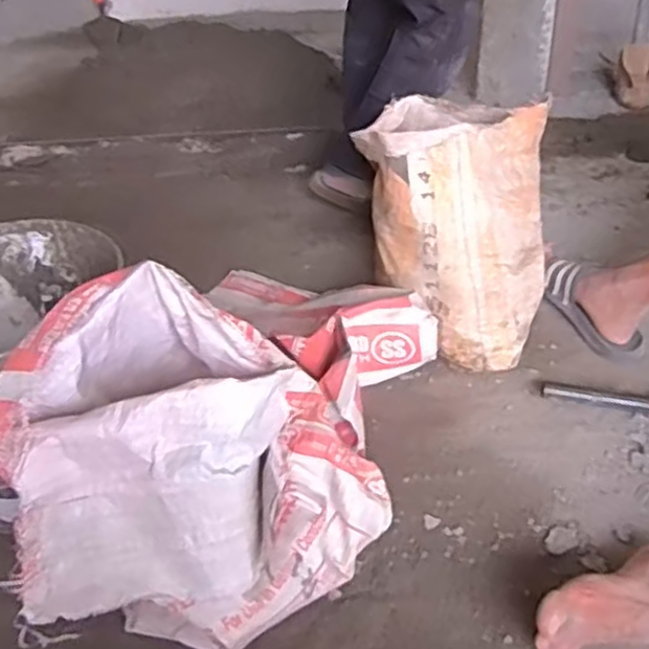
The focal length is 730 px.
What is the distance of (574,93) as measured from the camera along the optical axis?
2.02 m

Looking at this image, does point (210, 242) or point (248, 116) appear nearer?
point (210, 242)

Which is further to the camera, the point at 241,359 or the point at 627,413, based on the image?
the point at 627,413

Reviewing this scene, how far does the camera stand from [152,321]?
91.1cm

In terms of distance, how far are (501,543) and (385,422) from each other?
0.26 m

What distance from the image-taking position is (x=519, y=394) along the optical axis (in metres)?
1.16

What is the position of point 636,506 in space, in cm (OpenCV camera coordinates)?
(42.0, 24.1, 99.5)

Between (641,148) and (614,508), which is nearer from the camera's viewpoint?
(614,508)

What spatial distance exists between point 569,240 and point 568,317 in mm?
231

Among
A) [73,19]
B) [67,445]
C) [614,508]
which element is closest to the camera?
[67,445]

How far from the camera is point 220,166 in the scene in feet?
5.88

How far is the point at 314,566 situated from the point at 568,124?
1.39 meters

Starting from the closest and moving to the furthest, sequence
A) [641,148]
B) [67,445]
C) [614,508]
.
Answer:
[67,445]
[614,508]
[641,148]

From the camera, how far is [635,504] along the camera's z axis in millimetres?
997

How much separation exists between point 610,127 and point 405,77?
757mm

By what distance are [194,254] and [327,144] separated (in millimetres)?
441

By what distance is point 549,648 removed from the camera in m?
0.80

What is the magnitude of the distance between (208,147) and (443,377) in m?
0.91

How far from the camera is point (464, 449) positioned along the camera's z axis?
1.09 metres

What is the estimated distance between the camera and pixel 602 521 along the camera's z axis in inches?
38.42

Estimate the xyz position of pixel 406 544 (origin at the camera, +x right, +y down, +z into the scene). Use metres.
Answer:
(0.107, 0.281, 0.975)

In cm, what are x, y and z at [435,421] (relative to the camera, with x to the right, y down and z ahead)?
(17.2, 14.5, 113.4)

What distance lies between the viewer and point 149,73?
2.10m
